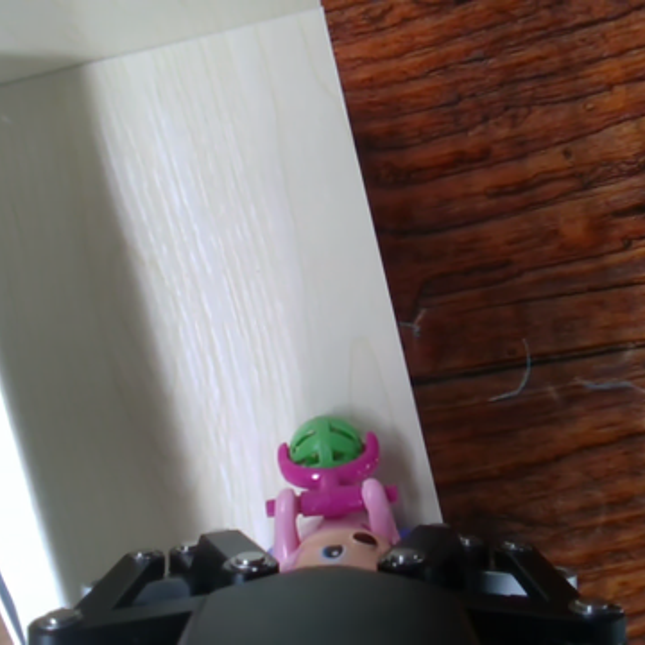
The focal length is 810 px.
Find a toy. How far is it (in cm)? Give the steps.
Location: (328, 463)
Opposite edges: (278, 495), (396, 492)
Size in the image = √((396 - 278)² + (495 - 492)²) = 118 px
Actual size ≈ 3.9 cm
Distance = focal length · actual size / size in the image = 810 · 3.9 / 118 = 26.8 cm
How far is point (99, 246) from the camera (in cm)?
29.7
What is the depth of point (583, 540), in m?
0.584
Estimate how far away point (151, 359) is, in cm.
30.2
